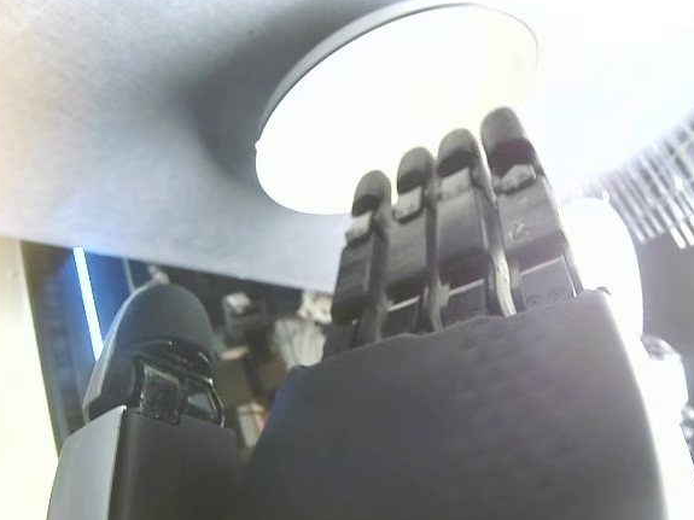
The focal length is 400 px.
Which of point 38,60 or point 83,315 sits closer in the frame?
point 38,60

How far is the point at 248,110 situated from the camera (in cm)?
22.8

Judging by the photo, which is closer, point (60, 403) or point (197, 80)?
point (197, 80)

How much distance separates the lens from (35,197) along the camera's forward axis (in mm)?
229

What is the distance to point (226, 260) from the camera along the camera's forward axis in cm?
39.6

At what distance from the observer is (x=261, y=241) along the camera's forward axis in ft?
1.27

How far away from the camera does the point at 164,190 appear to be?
0.27m

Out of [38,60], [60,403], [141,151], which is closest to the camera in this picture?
[38,60]

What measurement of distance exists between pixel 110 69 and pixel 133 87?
1.3 centimetres

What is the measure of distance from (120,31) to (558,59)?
0.926 feet

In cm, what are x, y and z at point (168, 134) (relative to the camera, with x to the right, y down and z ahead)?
(-9.5, -6.7, 22.4)

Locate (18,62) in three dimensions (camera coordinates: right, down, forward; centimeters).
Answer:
(-12.6, -7.6, 16.1)

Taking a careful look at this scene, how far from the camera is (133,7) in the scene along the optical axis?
158 mm

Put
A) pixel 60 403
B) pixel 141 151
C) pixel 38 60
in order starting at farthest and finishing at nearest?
pixel 60 403 → pixel 141 151 → pixel 38 60

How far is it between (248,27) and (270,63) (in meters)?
0.02

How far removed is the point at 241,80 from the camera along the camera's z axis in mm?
209

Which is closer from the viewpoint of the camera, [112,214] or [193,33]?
[193,33]

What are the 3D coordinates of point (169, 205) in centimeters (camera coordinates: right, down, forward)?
(-12.0, -3.7, 28.2)

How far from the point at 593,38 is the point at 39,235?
39.9cm

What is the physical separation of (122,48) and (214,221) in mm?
160

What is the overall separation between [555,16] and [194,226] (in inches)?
11.38

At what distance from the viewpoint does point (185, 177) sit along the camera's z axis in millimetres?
261

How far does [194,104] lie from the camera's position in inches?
8.34
